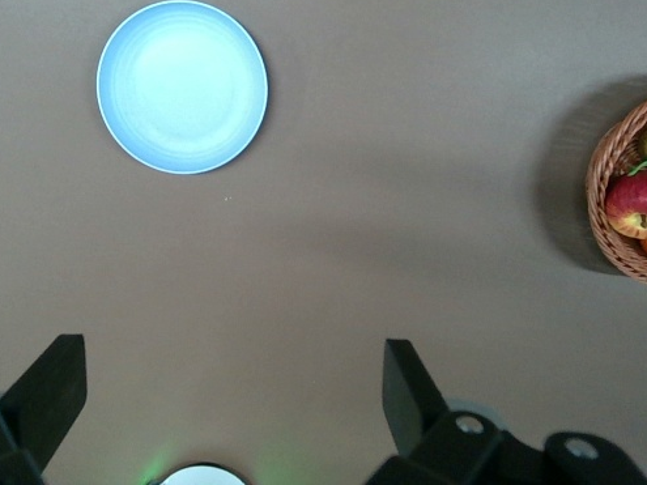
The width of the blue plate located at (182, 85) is 20.1 cm.
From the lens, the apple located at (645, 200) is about 52.8 cm away.
